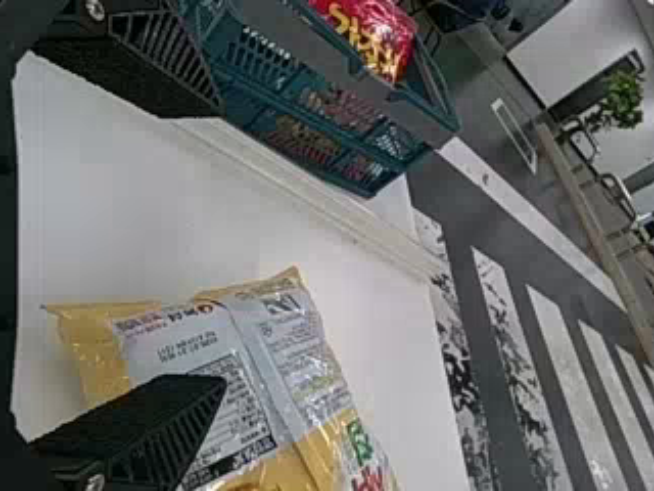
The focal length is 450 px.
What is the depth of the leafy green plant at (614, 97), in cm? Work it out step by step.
Physical size ~ 98.6 cm
Opposite edges: (614, 72), (614, 125)
Size in the image = 125 - 72 = 53 px
Distance = focal length * physical size / size in the image = 450 * 98.6 / 53 = 837.2 cm
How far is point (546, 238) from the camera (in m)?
4.550
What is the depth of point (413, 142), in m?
0.556
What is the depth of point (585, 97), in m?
8.927
